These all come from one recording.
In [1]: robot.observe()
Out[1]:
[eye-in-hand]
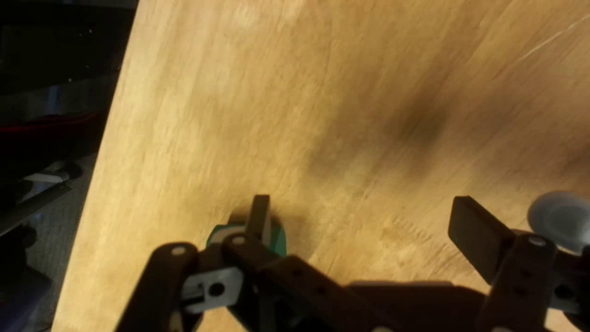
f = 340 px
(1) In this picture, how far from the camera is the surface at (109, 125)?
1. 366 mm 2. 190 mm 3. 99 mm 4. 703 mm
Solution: 2.
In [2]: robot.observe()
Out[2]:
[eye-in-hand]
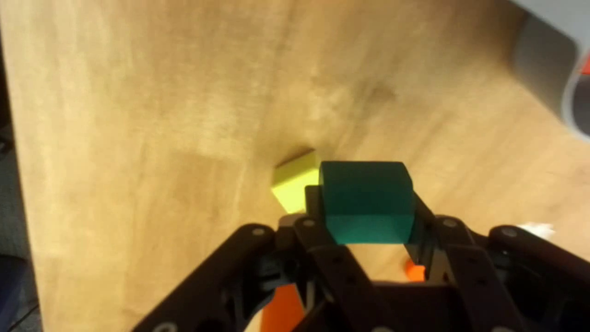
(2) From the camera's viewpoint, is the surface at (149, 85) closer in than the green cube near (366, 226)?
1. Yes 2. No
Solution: 2.
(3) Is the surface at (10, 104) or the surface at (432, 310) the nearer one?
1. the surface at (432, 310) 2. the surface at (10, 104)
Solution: 1.
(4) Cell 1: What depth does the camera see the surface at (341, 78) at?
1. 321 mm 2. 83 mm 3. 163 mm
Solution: 3.
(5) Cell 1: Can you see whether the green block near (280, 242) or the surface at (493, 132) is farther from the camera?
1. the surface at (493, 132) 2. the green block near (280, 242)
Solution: 2.
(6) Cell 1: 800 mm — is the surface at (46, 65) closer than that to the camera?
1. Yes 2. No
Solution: 1.
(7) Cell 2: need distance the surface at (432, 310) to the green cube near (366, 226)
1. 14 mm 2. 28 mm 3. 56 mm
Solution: 3.
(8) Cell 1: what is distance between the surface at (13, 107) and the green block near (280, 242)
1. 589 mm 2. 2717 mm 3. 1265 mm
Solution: 3.
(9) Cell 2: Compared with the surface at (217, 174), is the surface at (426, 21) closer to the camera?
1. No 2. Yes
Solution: 2.
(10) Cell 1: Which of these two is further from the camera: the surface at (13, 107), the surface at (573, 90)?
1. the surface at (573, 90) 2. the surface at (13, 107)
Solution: 2.
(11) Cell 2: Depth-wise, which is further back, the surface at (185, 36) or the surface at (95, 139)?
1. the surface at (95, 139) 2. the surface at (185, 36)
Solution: 1.
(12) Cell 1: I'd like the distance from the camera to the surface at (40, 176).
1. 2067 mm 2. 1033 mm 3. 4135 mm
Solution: 2.
